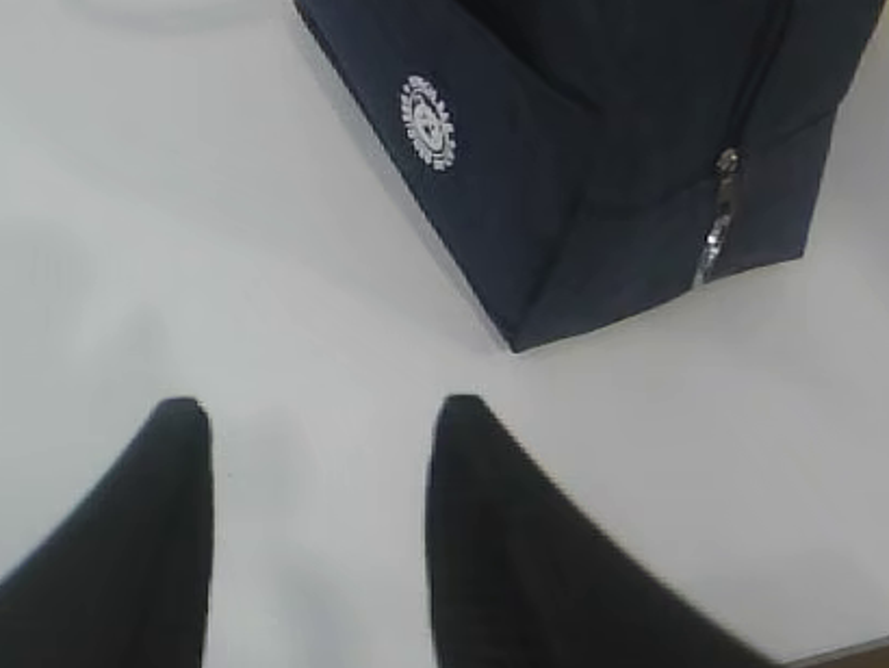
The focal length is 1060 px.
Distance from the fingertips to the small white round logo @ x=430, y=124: 0.272 meters.
